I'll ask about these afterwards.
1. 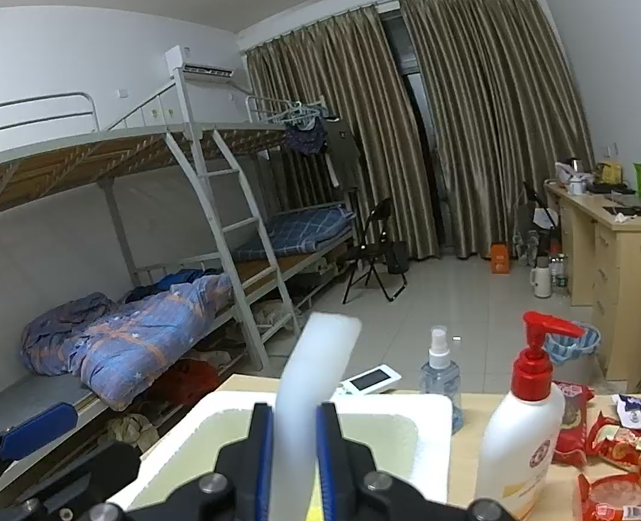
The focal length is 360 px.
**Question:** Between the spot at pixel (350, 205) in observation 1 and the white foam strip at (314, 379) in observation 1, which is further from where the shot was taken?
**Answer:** spot at pixel (350, 205) in observation 1

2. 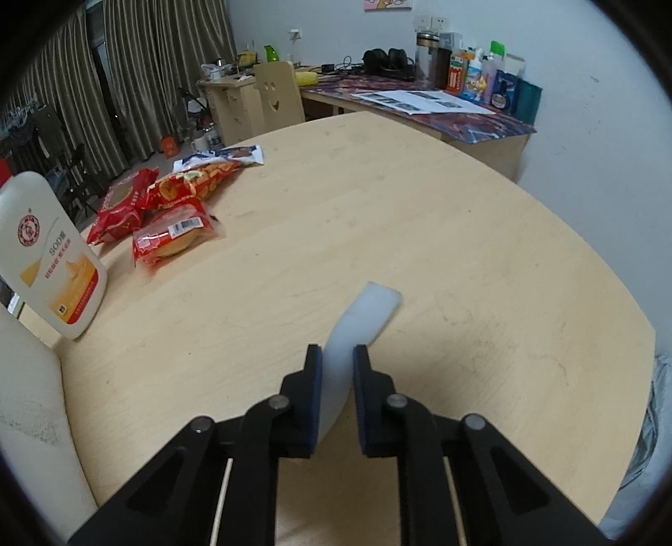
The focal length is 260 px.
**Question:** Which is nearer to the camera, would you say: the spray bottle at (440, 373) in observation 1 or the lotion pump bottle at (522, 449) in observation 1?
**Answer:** lotion pump bottle

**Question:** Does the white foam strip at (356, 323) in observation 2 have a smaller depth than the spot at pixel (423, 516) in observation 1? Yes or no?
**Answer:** no

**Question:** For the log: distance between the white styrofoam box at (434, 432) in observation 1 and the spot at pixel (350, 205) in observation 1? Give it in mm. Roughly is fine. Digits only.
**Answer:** 3594

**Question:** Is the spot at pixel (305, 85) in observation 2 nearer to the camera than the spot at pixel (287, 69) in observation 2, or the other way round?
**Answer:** spot at pixel (287, 69) in observation 2

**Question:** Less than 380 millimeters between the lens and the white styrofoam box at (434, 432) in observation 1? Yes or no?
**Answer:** yes

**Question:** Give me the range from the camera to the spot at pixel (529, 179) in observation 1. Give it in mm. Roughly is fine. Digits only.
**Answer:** 2959

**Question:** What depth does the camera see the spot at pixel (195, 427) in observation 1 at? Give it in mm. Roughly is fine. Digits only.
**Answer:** 207

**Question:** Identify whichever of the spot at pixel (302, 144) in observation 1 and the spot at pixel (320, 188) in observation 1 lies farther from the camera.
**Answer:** spot at pixel (320, 188) in observation 1

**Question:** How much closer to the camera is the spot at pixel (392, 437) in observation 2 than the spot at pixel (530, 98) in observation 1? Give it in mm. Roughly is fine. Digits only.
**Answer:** 2628

